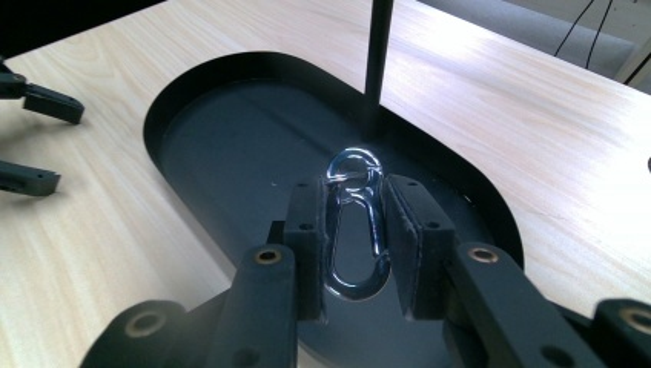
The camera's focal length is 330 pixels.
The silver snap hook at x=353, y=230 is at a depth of 8.8 inches.
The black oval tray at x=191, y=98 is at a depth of 12.1 inches.
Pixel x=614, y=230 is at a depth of 8.8 inches.
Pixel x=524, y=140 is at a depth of 10.8 inches.
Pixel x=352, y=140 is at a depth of 10.8 inches.
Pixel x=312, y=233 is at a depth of 2.9 inches.
